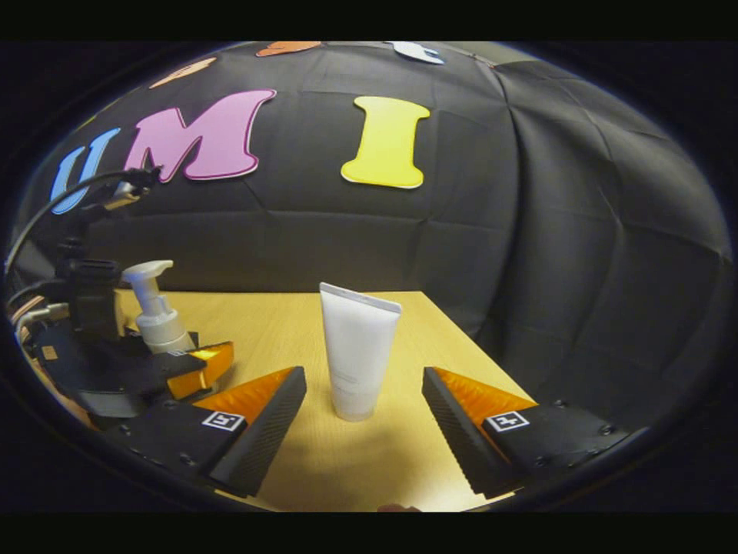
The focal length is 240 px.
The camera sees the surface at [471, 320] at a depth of 68cm.
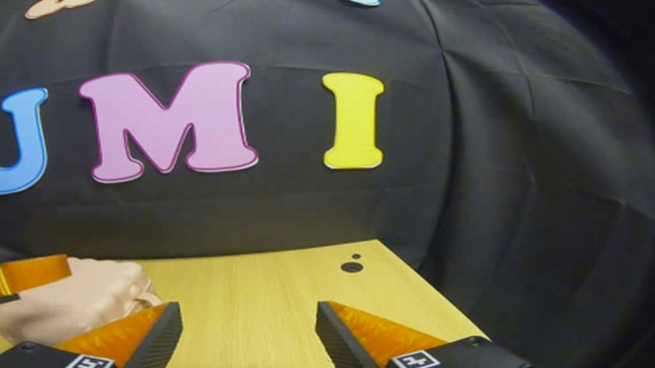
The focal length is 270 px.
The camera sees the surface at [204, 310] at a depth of 43cm.
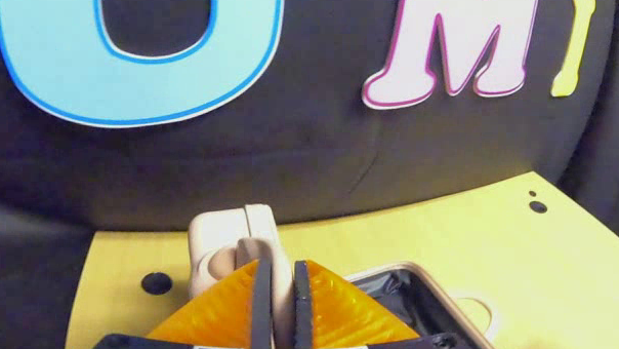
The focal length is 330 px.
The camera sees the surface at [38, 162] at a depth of 29cm.
